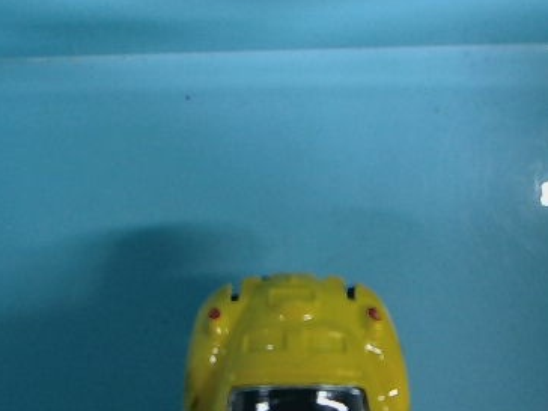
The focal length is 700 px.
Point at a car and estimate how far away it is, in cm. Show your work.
Pixel: (297, 384)
Edge pixels: (185, 374), (405, 374)
Size in the image = 405 - 185 = 220 px
True size: about 4.5 cm
Depth = focal length * true size / size in the image = 700 * 4.5 / 220 = 14.3 cm
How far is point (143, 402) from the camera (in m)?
0.206
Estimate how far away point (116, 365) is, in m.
0.206
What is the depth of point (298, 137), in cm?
20.5
